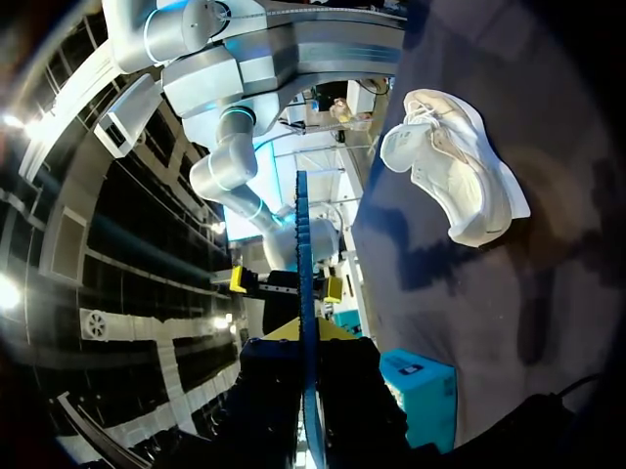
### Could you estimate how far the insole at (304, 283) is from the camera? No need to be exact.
The camera is 0.09 m from the insole at (304, 283).

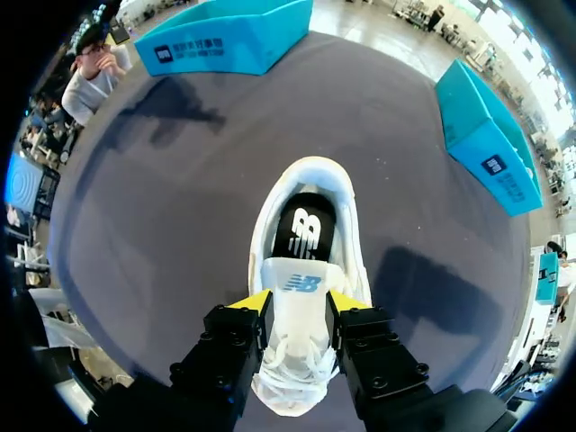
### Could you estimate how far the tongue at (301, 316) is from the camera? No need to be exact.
The camera is 0.12 m from the tongue at (301, 316).

